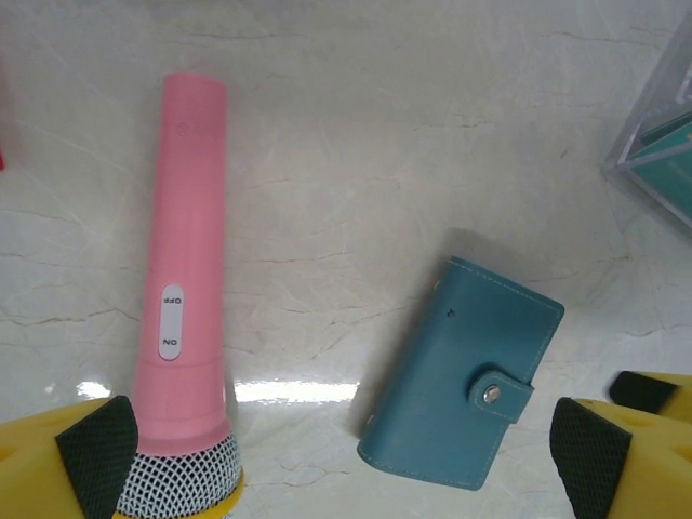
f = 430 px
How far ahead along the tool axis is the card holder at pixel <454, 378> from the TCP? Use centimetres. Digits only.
8.4
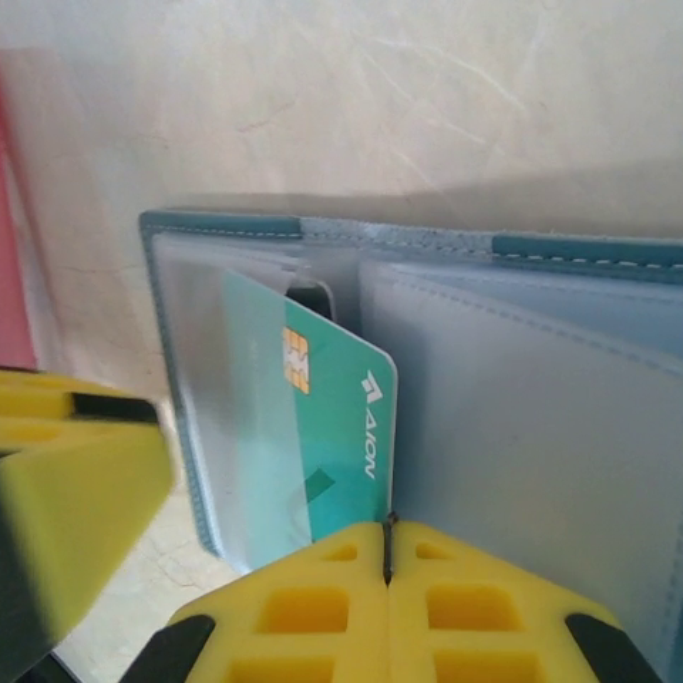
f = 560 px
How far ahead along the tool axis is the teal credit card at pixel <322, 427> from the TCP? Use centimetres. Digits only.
1.8
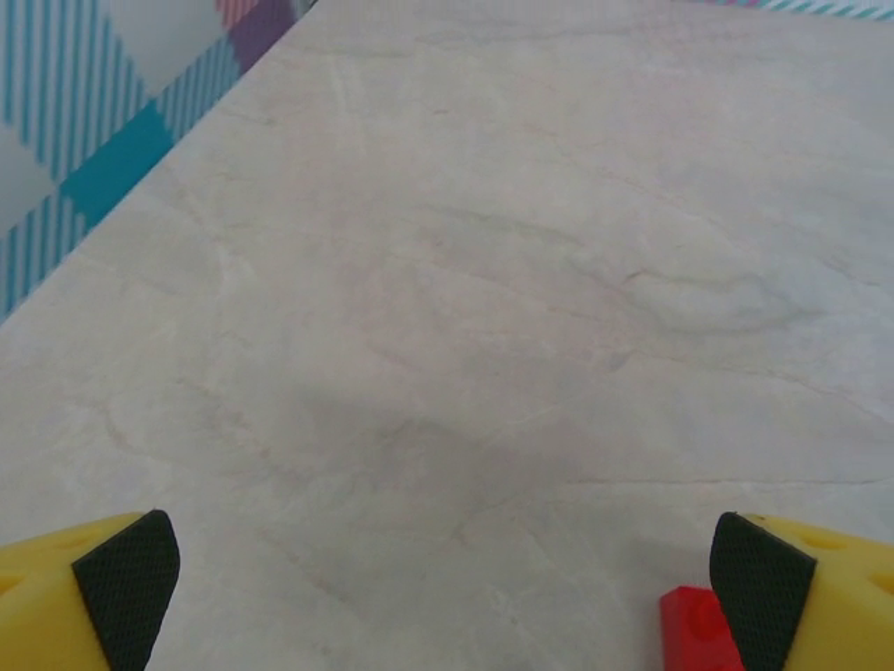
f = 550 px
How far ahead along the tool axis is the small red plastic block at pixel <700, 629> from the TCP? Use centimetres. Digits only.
2.3
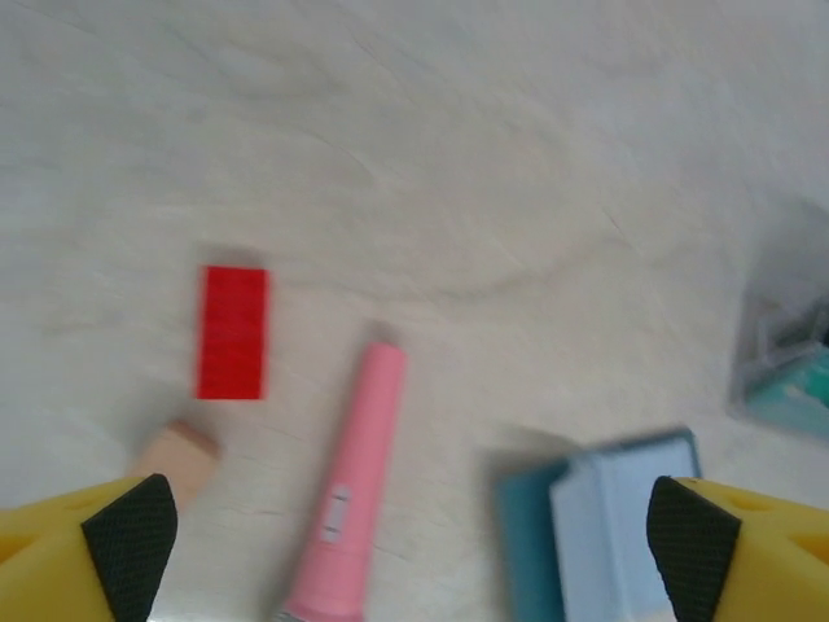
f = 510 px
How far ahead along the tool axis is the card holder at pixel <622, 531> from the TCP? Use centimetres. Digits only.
14.6
